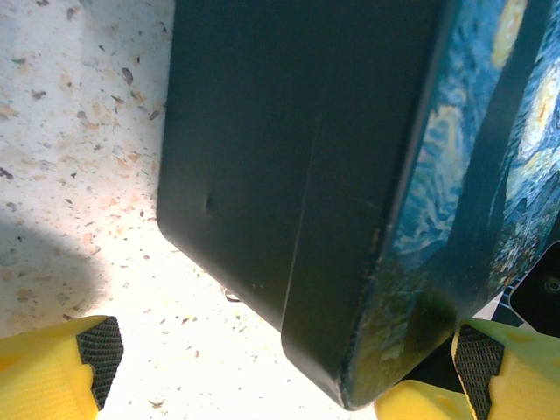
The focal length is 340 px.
<question>At what distance from the camera does the box at (x=289, y=175) appear? (in mm)</question>
<answer>61 millimeters.</answer>
<question>Which lies at the greater depth: the spot at (x=110, y=248) or the spot at (x=49, y=382)?</question>
<answer>That would be the spot at (x=110, y=248).</answer>
<question>From where the camera stands, is the spot at (x=66, y=194) or the spot at (x=517, y=304) closer?</question>
<answer>The spot at (x=66, y=194), I think.</answer>
<question>I need to know: is the spot at (x=7, y=111) over 170 millimeters from the camera? Return a boolean.</question>
<answer>false</answer>
<question>Need to know if the spot at (x=478, y=185) is further from the camera than the spot at (x=182, y=193). Return a boolean.</question>
<answer>false</answer>
<question>How long would a straight line from the spot at (x=66, y=194) to the box at (x=289, y=175) be? (in mm)</question>
<answer>My estimate is 60 millimeters.</answer>
